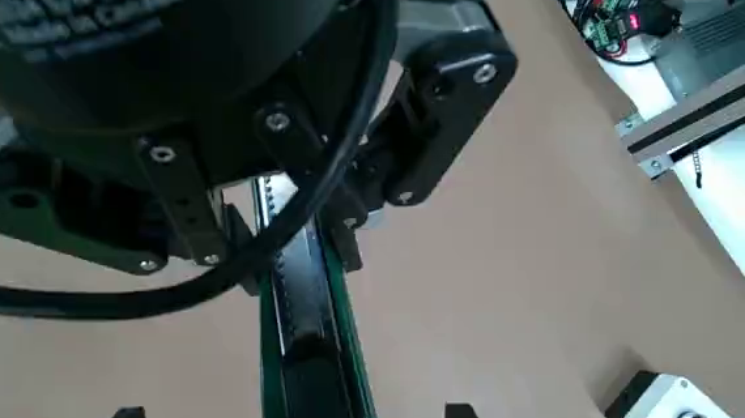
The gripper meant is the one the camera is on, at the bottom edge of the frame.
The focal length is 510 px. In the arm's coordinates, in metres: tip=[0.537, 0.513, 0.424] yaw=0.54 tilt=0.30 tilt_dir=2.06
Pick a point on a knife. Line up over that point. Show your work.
Knife: pixel (315, 412)
Going straight down, the gripper lands at: (300, 408)
Gap right in the picture ≈ 0.005 m
Gap up in the picture ≈ 0.001 m
Picture right, in the arm's axes = (cos(yaw), sin(yaw)) = (cos(0.54), sin(0.54)) = (0.858, 0.514)
Picture up, in the arm's axes = (-sin(yaw), cos(yaw)) = (-0.514, 0.858)
Move = gap right × picture right + gap up × picture up = 0.005 × (0.858, 0.514) + 0.001 × (-0.514, 0.858) = (0.004, 0.003) m
Goal = tip + move = (0.537, 0.513) + (0.004, 0.003) = (0.541, 0.516) m
Distance to move = √(0.004² + 0.003²) = 0.005 m
Lined up before the move (within 0.02 m)? 0.005 < 0.02, so yes
